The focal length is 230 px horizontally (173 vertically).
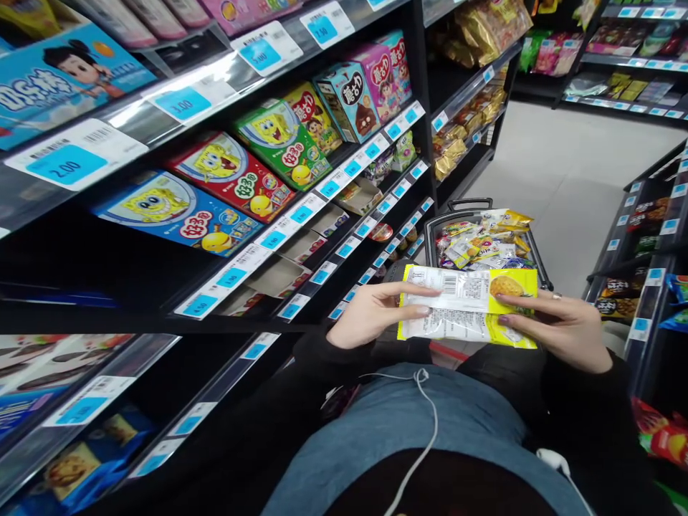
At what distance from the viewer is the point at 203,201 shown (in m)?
0.389

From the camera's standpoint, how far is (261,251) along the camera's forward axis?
47.6 cm

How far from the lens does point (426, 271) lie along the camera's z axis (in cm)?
23.5

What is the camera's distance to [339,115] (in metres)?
0.455

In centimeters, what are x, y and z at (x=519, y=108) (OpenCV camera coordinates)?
(127.0, -150.0, 139.1)

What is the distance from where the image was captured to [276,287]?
665mm

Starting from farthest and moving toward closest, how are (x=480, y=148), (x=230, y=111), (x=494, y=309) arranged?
1. (x=480, y=148)
2. (x=230, y=111)
3. (x=494, y=309)

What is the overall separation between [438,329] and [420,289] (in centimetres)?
5.2

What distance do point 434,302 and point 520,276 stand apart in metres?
0.097

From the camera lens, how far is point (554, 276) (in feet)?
2.919

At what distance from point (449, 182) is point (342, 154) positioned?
1025 millimetres

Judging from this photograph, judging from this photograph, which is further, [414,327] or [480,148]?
[480,148]

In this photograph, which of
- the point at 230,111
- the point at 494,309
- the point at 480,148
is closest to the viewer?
the point at 494,309

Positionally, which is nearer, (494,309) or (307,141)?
(494,309)

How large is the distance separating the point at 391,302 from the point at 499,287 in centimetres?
12.0

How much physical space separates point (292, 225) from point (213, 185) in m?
0.136

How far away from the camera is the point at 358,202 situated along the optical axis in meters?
0.714

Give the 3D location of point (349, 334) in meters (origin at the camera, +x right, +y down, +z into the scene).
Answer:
(0.007, 0.099, 0.237)

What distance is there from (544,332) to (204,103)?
1.516 feet

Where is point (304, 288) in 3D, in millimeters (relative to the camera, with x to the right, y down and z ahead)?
(-90, 103, 661)

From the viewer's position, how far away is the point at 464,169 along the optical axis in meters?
1.297

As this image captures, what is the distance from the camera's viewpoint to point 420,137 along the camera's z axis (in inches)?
24.91
